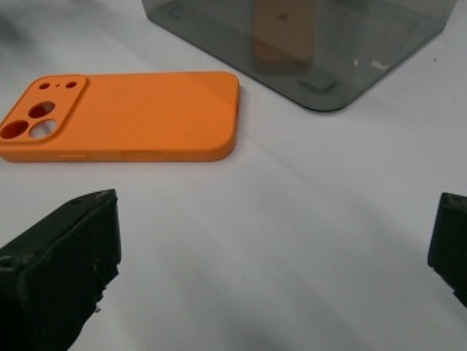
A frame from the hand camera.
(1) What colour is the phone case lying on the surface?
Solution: The phone case is orange.
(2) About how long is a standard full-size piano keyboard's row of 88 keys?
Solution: It is about 1.2 metres long.
(3) Give me the depth of the object at (313,44).
Solution: 9.9 inches
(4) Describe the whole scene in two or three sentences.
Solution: A phone case with camera cutouts lies on a pale, smooth surface, near a see-through smoky container at the top of the view. Dark gripper fingers reach in from the left and right edges.
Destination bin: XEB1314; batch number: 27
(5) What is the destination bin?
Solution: XEB1314
(6) From the image, estimate how long the case at (123,116) really is.
Solution: 5.9 inches
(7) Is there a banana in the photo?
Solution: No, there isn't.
